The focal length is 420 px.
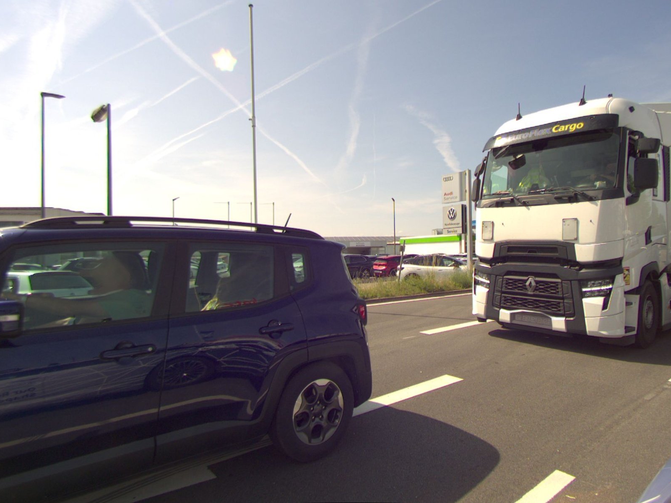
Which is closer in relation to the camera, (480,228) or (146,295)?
(146,295)

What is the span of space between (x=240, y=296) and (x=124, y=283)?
52.0 inches

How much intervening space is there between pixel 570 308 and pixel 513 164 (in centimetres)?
301

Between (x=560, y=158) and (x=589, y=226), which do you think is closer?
(x=589, y=226)

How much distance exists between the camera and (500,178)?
305 inches

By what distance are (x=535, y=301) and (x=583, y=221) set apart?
1357 millimetres

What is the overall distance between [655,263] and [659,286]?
2.30ft

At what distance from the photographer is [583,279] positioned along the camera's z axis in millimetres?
5817

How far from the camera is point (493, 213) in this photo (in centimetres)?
696

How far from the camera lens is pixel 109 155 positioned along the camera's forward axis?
8.13 metres

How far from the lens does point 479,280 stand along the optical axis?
724 cm

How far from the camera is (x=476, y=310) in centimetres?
724

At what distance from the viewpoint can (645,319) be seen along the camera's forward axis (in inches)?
236

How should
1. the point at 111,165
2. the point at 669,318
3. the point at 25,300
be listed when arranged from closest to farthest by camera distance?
1. the point at 25,300
2. the point at 669,318
3. the point at 111,165

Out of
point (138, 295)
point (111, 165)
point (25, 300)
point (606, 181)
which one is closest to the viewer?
point (25, 300)

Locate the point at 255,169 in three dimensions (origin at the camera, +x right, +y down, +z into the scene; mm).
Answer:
(-2123, -2119, 11228)

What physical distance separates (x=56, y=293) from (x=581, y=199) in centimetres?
622

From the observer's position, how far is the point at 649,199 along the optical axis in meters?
6.05

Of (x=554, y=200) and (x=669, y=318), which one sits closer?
(x=554, y=200)

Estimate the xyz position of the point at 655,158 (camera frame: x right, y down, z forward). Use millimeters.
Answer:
(5008, -1397, 6262)

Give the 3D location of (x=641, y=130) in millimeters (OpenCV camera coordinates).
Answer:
(4375, -1671, 5738)

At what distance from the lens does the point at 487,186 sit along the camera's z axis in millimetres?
8337

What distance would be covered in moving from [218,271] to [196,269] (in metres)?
0.14
